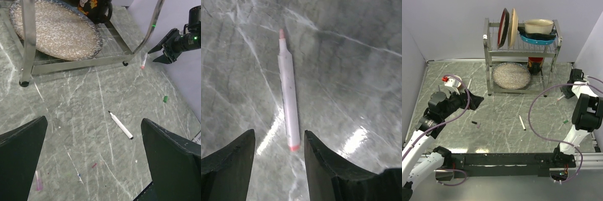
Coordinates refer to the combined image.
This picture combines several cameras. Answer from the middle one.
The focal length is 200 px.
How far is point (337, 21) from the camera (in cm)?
15.4
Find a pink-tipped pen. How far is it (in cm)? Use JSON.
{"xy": [288, 91], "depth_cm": 18.2}
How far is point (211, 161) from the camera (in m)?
0.09
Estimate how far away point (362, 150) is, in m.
0.19
